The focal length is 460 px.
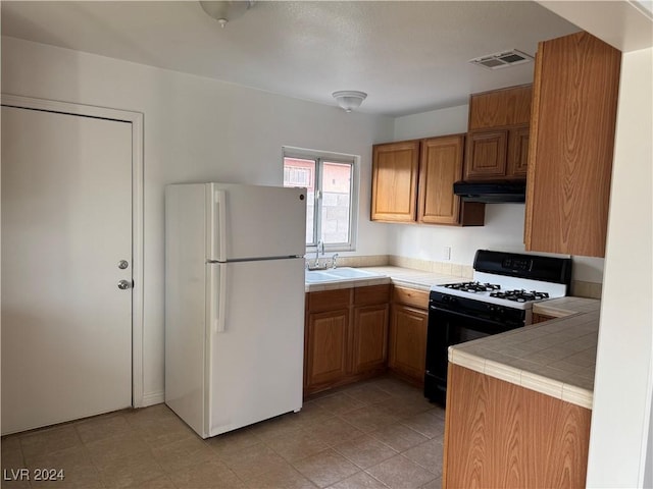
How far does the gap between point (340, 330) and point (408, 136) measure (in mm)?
2014

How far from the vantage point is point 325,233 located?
4223mm

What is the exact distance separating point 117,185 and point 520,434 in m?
2.72

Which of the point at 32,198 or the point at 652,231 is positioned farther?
the point at 32,198

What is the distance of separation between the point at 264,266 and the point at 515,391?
1.69 meters

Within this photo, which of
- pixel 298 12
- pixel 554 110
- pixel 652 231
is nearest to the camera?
pixel 652 231

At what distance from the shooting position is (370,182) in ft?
14.5

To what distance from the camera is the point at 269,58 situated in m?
2.78

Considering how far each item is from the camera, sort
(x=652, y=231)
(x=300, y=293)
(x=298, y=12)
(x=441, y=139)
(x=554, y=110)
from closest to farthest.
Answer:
(x=652, y=231) < (x=554, y=110) < (x=298, y=12) < (x=300, y=293) < (x=441, y=139)

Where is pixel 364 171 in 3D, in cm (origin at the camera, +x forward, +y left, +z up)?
(436, -37, 70)

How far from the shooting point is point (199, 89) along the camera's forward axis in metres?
3.28

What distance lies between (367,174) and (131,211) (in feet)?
7.22

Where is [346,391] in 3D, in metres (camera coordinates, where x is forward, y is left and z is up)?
(3.61, -0.16, -1.17)

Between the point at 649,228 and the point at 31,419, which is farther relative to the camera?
the point at 31,419

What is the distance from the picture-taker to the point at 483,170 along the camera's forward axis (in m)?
3.40

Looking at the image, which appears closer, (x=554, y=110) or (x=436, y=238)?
(x=554, y=110)

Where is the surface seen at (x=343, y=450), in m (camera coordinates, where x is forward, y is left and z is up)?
(2.74, -0.10, -1.24)

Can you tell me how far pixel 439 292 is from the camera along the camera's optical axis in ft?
11.0

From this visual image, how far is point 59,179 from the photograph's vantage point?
2.81 metres

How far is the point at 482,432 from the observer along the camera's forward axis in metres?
1.72

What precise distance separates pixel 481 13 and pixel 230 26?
1206 mm

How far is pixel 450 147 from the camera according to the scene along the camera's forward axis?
3650 millimetres

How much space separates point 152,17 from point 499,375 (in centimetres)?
225
